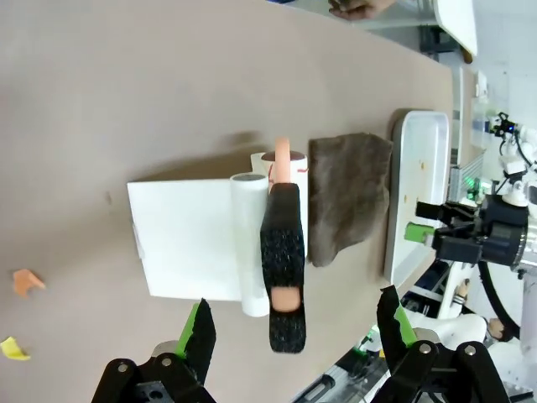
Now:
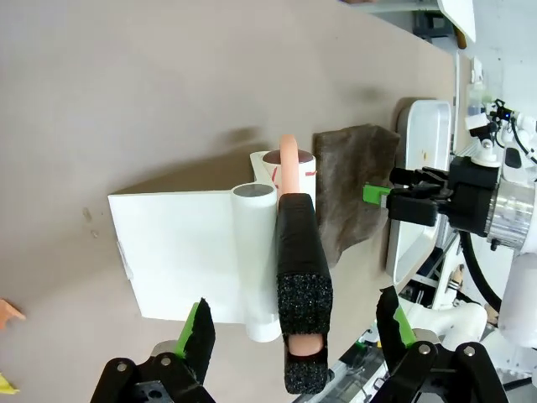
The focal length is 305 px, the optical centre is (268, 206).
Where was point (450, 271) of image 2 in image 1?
[455, 285]
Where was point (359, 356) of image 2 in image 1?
[359, 364]
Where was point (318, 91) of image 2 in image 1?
[314, 102]
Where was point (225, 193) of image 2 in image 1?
[226, 181]
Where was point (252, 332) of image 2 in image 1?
[246, 307]
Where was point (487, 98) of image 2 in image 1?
[492, 112]
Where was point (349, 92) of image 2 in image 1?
[344, 103]
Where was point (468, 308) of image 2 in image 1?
[469, 318]
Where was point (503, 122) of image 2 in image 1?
[506, 135]
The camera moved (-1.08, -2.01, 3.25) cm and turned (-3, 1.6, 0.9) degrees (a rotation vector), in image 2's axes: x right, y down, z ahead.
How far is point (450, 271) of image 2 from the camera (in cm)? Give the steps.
Match in image 1: (455, 285)
Lens distortion: too large to triangulate
Depth by eye: about 193.8 cm
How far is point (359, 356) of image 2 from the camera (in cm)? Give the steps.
Match in image 1: (359, 364)
Lens distortion: too large to triangulate
Depth by eye: about 77.5 cm
